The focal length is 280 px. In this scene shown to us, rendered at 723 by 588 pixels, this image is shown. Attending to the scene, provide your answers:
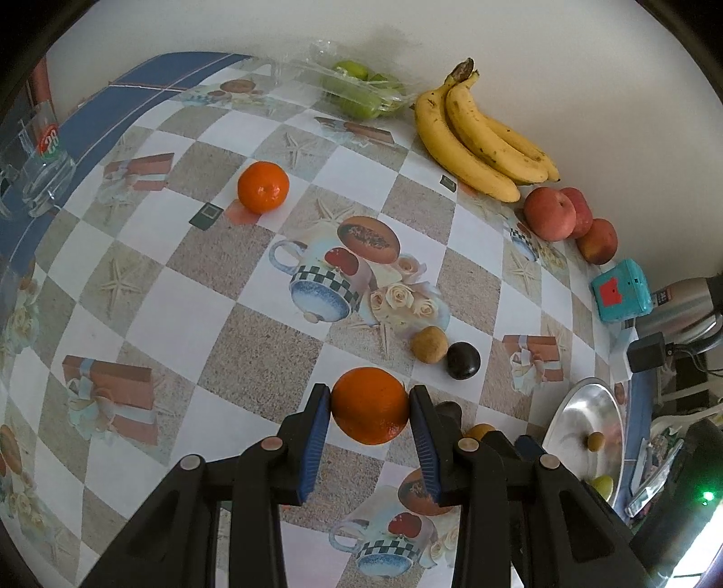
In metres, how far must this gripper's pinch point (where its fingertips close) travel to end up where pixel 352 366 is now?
0.058

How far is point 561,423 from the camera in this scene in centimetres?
23.0

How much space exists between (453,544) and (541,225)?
1.178ft

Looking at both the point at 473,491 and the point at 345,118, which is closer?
the point at 473,491

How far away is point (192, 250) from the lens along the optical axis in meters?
0.174

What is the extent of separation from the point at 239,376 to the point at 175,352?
49 millimetres

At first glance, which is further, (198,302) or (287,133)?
(287,133)

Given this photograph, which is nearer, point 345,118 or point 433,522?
point 433,522

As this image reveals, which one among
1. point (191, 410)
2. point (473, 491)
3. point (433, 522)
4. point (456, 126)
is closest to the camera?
point (473, 491)

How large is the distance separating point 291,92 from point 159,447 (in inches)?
15.85

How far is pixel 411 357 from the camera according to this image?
0.203 metres

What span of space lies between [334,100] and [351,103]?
0.136ft

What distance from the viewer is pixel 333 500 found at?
0.154m

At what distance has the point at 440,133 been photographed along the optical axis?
25.6 centimetres

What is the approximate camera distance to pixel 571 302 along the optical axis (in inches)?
11.53

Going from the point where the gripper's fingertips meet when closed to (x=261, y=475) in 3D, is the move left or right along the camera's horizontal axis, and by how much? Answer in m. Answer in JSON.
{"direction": "left", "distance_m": 0.028}

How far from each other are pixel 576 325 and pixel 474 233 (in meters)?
0.189

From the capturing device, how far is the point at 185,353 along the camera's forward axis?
15.4cm

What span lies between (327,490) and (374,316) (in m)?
0.127

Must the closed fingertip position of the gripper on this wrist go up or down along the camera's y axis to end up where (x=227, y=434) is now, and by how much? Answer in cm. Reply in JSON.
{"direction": "down", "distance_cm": 3.8}

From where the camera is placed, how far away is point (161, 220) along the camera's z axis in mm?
171

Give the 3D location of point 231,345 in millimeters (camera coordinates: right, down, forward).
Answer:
(-88, 17, 166)

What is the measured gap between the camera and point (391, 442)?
17.9 centimetres

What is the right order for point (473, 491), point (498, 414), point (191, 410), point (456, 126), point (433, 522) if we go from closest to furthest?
1. point (473, 491)
2. point (191, 410)
3. point (433, 522)
4. point (498, 414)
5. point (456, 126)

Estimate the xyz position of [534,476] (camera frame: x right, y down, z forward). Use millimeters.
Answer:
(49, 46, 61)

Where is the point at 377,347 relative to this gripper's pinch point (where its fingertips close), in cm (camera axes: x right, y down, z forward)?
(0.9, -1.4, 6.7)

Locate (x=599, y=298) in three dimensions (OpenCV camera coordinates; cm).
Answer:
(36.3, -3.1, 31.8)
